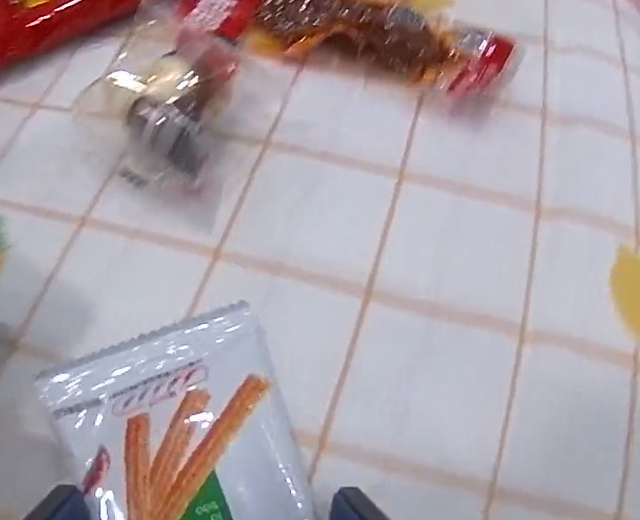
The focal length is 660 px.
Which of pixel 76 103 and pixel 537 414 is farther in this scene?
pixel 76 103

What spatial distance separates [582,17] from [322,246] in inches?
7.47

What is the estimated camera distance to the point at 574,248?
0.213 meters

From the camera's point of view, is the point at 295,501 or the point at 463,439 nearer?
the point at 295,501

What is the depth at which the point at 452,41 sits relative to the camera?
26.9cm

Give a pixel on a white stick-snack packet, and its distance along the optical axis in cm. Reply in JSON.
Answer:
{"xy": [193, 483], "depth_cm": 13.9}

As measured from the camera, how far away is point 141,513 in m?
0.134

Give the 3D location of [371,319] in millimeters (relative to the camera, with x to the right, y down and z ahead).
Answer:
(15, 17, 197)

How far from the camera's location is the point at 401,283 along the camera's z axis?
0.669ft

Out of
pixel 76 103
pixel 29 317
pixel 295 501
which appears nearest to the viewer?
pixel 295 501

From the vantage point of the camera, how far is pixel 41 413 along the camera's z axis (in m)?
0.176

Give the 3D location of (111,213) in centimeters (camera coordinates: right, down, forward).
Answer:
(-7.0, -1.7, 21.8)

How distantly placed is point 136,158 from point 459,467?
0.138 m

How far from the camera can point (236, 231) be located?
214 millimetres

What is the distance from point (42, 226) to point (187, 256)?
5.4 centimetres

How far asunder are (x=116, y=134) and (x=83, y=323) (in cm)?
6.9

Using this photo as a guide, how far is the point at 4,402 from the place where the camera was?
0.177 metres

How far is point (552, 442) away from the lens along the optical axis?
0.576 feet
